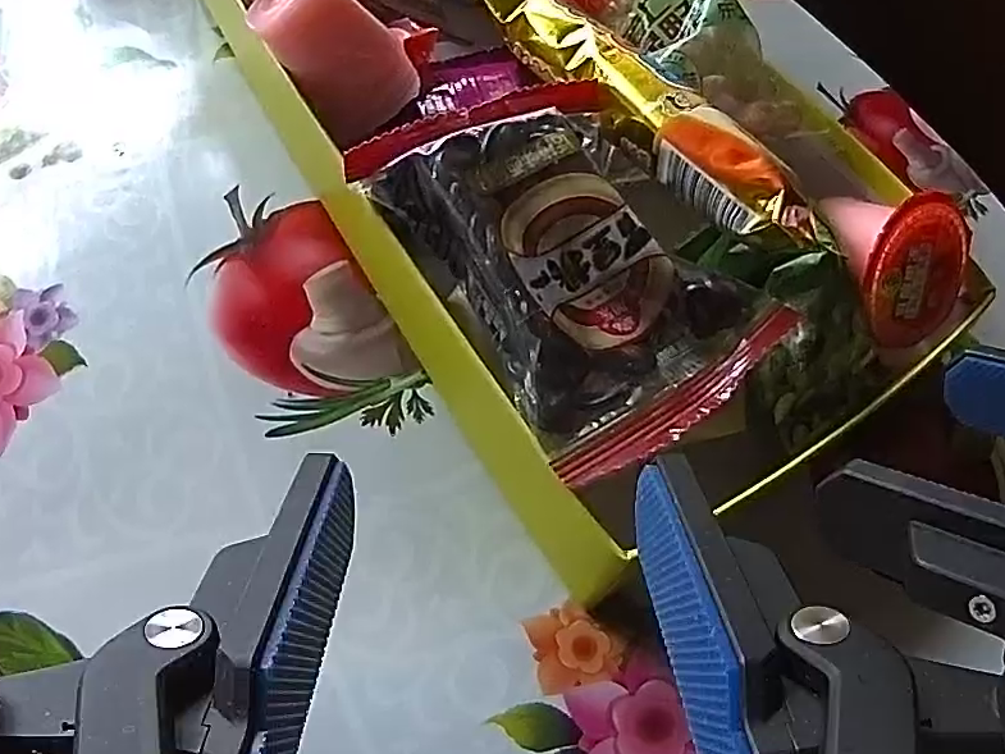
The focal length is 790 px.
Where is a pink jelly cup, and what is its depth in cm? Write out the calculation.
Position in the image: (328, 33)
Edge pixels: (292, 80), (377, 17)
Apparent size = √((377 - 292)² + (80 - 17)²) = 106 px
Physical size ≈ 2.9 cm
Depth = focal length · physical size / apparent size = 790 · 2.9 / 106 = 21.6 cm
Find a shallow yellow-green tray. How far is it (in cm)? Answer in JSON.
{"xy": [443, 341], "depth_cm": 17.2}
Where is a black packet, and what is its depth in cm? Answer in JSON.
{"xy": [571, 251], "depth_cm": 17.2}
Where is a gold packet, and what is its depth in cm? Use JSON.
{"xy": [661, 97], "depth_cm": 18.2}
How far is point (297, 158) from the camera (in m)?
0.231
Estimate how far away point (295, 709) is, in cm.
8.0
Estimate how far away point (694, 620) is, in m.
0.086
